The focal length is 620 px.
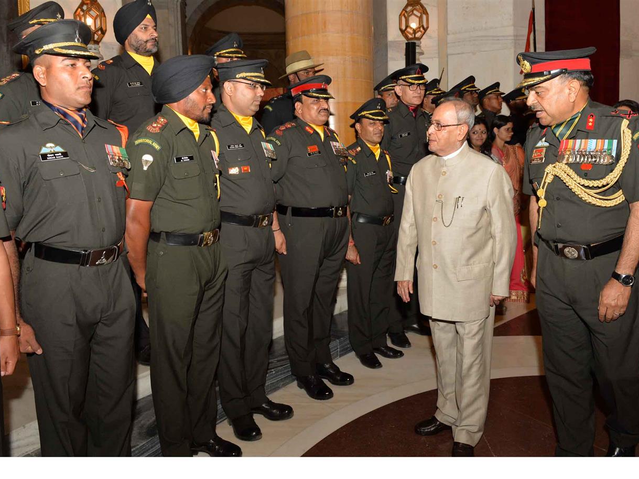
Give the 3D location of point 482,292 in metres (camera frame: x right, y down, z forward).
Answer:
(0.82, 0.27, 3.11)

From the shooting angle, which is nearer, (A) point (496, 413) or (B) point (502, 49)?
(A) point (496, 413)

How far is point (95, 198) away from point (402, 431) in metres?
2.16

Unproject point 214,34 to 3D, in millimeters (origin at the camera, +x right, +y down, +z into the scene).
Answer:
(-2783, -5450, 16500)

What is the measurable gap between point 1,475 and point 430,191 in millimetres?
2619

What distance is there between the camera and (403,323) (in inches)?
209

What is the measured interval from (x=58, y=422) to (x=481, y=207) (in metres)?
2.11

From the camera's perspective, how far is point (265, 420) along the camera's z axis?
3779 mm

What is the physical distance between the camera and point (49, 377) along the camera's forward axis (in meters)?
2.46

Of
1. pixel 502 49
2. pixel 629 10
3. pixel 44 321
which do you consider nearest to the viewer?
pixel 44 321

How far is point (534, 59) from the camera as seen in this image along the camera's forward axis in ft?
9.11

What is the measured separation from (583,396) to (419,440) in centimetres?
95

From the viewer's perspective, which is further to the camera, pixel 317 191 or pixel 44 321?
pixel 317 191

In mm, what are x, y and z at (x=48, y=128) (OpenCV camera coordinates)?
(-1056, -432, 2426)

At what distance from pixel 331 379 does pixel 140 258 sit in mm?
1927

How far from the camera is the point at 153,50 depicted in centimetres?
373

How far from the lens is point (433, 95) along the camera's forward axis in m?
5.91

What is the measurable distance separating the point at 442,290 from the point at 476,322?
23 centimetres

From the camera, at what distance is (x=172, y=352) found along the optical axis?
297 centimetres

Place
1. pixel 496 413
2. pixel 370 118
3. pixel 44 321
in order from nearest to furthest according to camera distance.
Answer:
pixel 44 321 → pixel 496 413 → pixel 370 118

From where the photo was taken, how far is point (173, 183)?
290 cm

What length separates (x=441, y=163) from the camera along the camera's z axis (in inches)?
126

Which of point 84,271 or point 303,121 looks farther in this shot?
point 303,121
